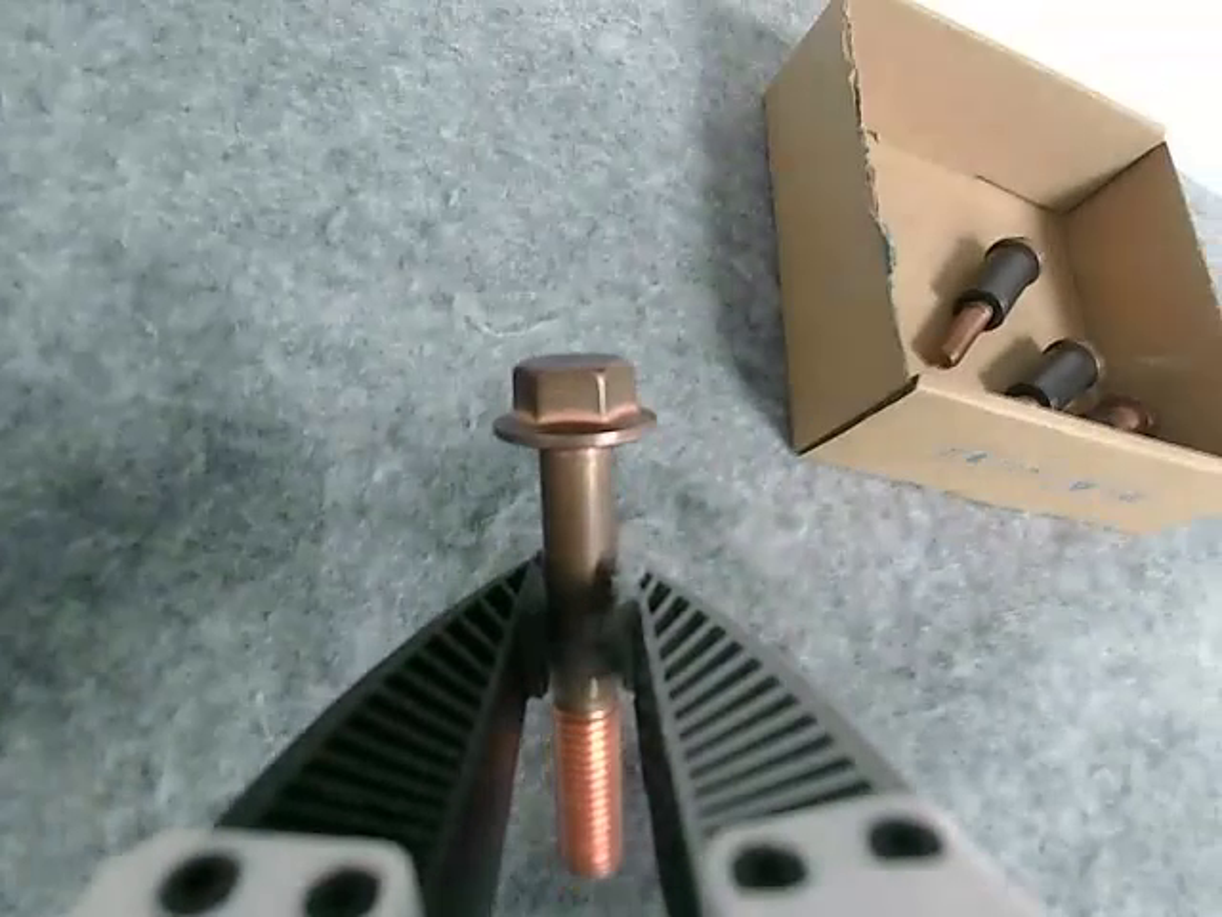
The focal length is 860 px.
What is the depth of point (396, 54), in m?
0.247
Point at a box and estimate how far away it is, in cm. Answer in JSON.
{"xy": [841, 287], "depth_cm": 24.4}
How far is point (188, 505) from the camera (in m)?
0.175
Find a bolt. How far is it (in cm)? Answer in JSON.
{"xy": [575, 497], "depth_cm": 10.9}
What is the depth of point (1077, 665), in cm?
26.7
